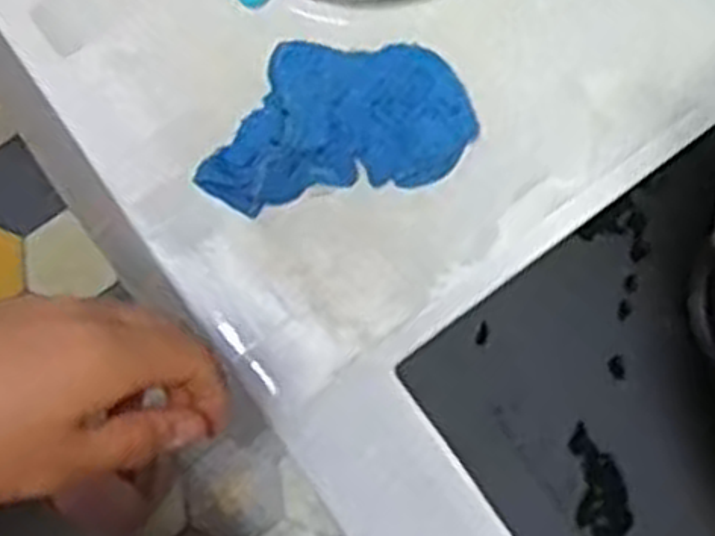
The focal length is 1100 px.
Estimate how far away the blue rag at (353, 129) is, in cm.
63.9
